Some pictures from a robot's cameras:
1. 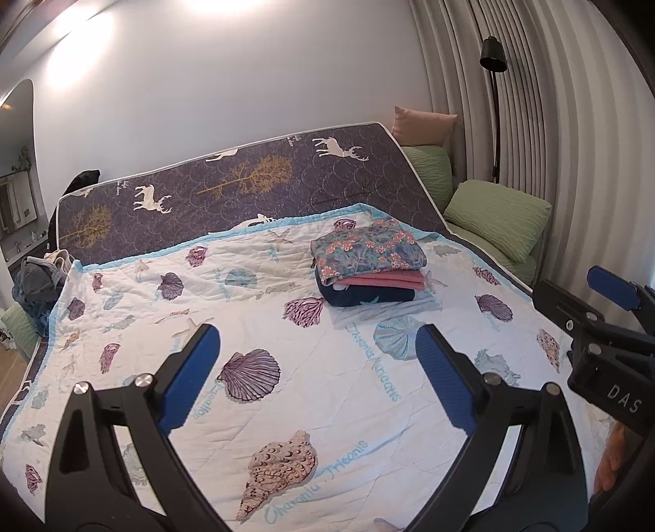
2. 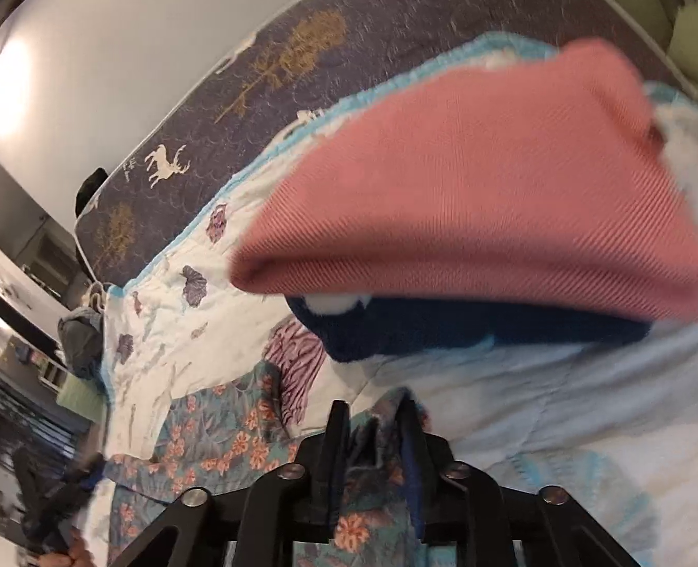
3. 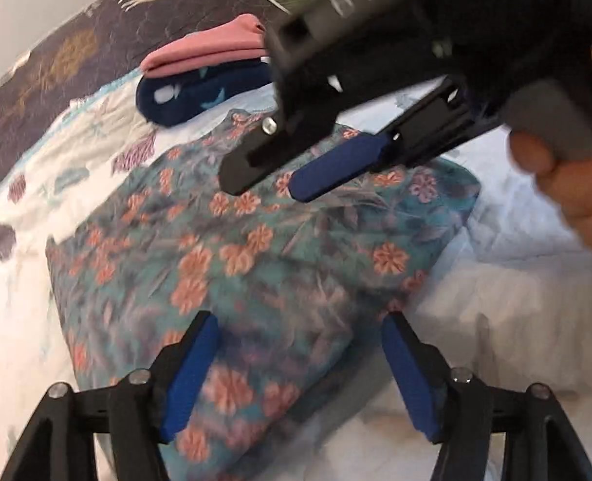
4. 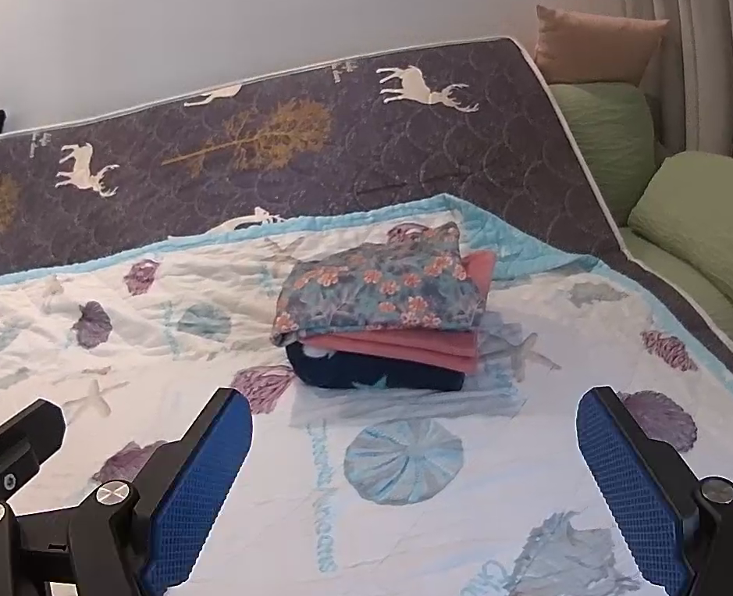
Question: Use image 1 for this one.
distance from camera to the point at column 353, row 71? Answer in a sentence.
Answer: Relative to the camera, the point at column 353, row 71 sits at a depth of 113.1 cm.

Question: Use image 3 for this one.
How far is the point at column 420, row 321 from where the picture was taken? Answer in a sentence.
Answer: Measured from the camera, the point at column 420, row 321 is 14.5 cm away.

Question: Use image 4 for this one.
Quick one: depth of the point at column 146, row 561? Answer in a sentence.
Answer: Measured from the camera, the point at column 146, row 561 is 7.3 cm away.

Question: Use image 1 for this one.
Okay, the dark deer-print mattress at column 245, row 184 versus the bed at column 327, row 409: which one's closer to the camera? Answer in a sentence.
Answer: Comparing how far the dark deer-print mattress at column 245, row 184 and the bed at column 327, row 409 are from the camera, the nearer is the bed.

